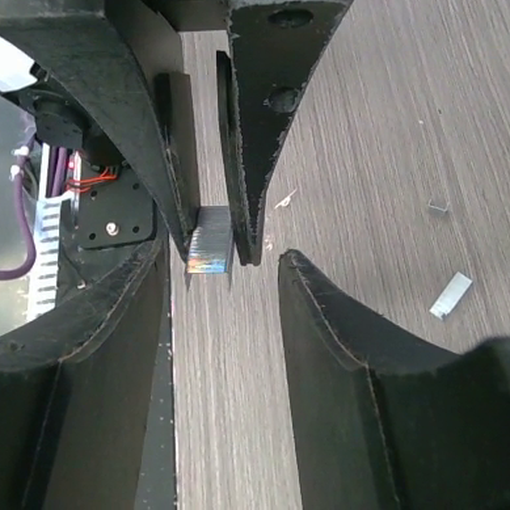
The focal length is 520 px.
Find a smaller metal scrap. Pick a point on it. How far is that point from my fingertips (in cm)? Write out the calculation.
Where the fingertips would meet: at (219, 257), depth ≈ 14.9 cm
Smaller metal scrap: at (458, 286), depth ≈ 35.6 cm
Forward = object depth − fingertip depth = 35.6 − 14.9 = 20.7 cm
Right of the fingertips ≈ 16.3 cm
Down from the fingertips ≈ 4.6 cm
Total distance = √(forward² + right² + down²) = √(20.7² + 16.3² + 4.6²) = 26.7 cm
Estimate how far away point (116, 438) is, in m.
0.086
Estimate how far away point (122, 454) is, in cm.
9.1
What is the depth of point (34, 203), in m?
0.479
